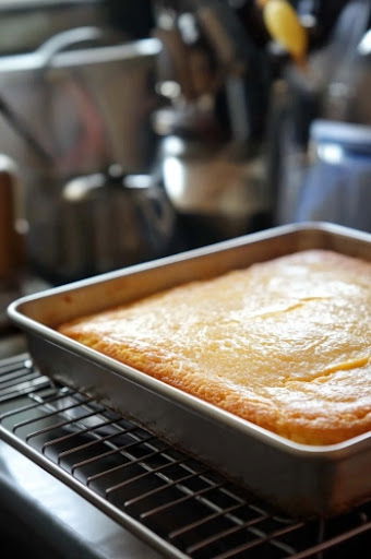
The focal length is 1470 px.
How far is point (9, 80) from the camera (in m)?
2.229
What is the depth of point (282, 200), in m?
2.148
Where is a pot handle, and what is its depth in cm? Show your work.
Pixel: (67, 42)
Edges: (38, 54), (98, 27)
Apparent size = √((98 − 38)² + (54 − 27)²) = 66 px
Real size ≈ 10.0 cm
Distance = focal length × real size ÷ apparent size = 1470 × 10.0 ÷ 66 = 222.7 cm
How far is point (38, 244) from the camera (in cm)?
219.6
